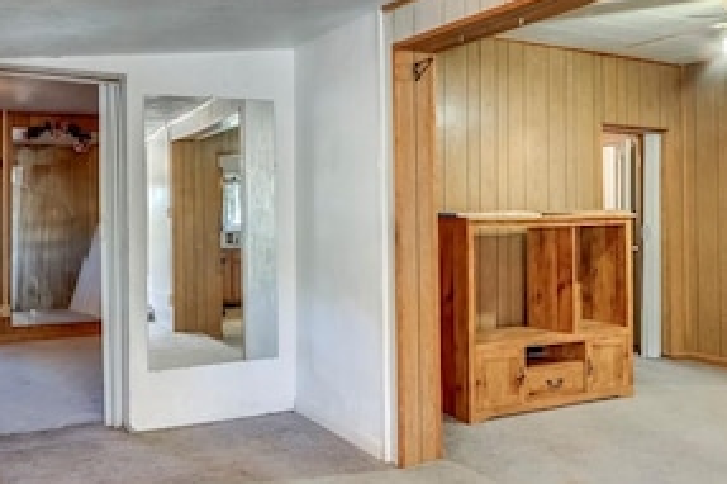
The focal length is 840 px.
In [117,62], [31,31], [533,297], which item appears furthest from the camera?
[533,297]

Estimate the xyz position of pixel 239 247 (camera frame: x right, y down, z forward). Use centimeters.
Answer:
(-72, 3, 486)

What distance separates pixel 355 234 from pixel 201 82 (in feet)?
4.29

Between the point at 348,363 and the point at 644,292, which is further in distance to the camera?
the point at 644,292

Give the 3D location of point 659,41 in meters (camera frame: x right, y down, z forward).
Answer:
(1.95, -1.32, 5.49)

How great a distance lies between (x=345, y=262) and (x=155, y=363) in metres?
1.23

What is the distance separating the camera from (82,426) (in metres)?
4.69

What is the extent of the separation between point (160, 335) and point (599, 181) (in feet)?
10.7

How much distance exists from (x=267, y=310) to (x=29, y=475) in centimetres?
155

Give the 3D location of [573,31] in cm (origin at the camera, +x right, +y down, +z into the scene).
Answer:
(131, -131, 518)

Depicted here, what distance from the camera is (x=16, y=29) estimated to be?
3605mm

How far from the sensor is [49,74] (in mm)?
4388

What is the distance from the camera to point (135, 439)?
14.4 ft

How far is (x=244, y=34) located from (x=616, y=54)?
3040 mm

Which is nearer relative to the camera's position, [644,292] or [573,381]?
[573,381]

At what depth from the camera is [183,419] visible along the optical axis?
4662 mm

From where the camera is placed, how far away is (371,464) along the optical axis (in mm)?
3936

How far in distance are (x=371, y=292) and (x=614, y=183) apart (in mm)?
3796

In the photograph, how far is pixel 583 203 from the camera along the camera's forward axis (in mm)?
5913

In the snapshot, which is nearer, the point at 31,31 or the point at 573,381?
the point at 31,31

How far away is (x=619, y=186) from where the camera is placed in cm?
699

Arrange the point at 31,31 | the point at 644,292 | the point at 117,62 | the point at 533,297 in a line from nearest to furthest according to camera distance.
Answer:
the point at 31,31 → the point at 117,62 → the point at 533,297 → the point at 644,292

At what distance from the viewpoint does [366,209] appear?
13.4 ft
